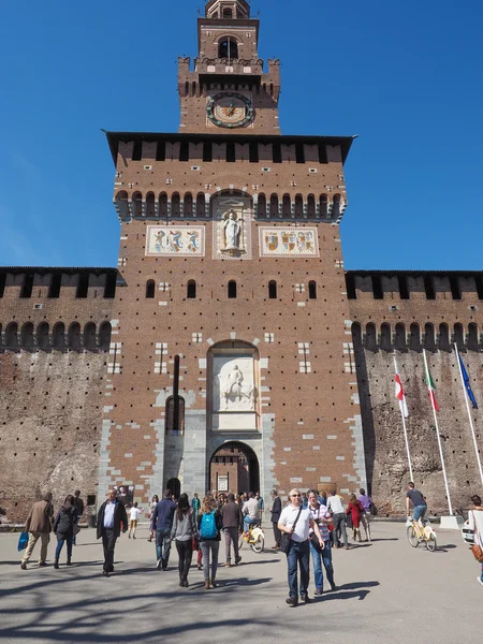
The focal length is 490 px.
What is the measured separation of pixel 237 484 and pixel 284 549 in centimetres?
3629

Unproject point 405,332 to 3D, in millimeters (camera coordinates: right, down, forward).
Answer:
(7988, 498, 24125)

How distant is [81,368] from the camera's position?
75.0ft

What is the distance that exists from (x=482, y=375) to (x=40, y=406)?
20952 mm

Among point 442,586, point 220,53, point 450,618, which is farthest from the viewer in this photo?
point 220,53

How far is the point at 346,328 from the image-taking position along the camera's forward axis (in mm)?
22969

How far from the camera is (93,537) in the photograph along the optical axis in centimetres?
1587

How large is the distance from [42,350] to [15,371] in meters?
1.50

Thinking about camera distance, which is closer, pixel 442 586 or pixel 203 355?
pixel 442 586

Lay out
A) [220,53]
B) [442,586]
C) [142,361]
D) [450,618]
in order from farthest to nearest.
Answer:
1. [220,53]
2. [142,361]
3. [442,586]
4. [450,618]

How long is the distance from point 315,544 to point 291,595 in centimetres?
86

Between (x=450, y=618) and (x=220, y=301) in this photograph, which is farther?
(x=220, y=301)

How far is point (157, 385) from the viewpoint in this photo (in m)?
21.5

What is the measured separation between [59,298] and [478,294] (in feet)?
68.2

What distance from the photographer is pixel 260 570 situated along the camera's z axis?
934cm

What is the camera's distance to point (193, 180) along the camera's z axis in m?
25.0

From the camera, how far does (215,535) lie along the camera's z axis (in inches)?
304

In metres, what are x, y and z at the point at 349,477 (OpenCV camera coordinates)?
(4.51, 6.49, 20.67)

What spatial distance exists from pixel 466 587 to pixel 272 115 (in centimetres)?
2710

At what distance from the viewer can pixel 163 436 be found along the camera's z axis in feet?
68.0

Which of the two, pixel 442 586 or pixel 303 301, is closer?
pixel 442 586

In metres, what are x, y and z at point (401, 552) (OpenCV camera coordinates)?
(3.64, 5.22, 11.21)

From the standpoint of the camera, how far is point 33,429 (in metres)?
21.8
